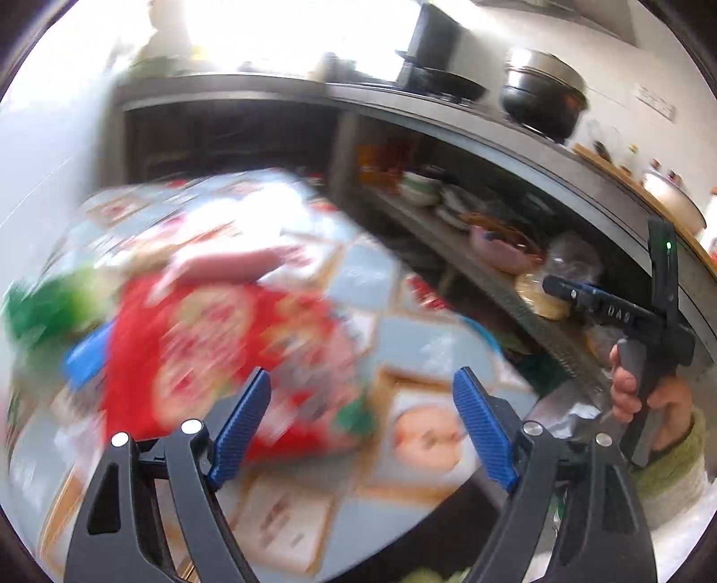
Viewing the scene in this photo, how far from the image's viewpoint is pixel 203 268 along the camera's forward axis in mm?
188

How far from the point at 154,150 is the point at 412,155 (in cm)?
142.2

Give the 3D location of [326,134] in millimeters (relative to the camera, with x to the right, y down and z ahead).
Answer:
(-189, -952, 1386)

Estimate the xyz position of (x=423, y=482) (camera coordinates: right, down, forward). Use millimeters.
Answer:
(51, 147, 175)

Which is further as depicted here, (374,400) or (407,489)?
(374,400)

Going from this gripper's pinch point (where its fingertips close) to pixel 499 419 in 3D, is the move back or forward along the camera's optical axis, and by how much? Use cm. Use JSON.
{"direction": "back", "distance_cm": 5.4}

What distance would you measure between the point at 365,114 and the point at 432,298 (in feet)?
3.02

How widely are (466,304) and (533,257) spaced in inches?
16.17

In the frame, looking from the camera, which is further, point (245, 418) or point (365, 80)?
point (365, 80)

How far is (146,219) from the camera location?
375 millimetres

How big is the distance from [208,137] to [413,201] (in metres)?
1.13

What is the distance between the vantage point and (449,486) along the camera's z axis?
0.17m

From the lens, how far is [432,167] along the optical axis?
121.6 centimetres

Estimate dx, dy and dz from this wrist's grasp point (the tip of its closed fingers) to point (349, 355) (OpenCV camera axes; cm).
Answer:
(-0.7, 1.1, 8.0)

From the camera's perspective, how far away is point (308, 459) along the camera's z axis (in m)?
0.18

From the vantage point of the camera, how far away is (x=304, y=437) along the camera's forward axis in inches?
6.23

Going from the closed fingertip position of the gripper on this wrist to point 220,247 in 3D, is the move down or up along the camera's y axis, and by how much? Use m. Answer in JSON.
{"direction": "up", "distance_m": 0.076}

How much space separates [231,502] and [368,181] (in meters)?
1.21

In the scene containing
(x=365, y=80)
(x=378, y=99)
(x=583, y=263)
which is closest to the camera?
(x=583, y=263)

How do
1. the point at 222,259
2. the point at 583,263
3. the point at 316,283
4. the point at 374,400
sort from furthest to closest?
the point at 583,263 → the point at 316,283 → the point at 374,400 → the point at 222,259

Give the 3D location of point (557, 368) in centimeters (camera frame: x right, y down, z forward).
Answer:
(68.3, 24.6, 73.2)

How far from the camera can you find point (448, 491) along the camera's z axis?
170mm

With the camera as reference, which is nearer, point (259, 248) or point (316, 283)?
point (259, 248)

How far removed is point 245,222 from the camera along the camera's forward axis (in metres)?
0.43

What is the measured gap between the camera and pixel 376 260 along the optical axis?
406mm

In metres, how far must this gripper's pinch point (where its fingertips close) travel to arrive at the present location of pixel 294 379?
0.07

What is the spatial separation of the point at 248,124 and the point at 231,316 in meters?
1.45
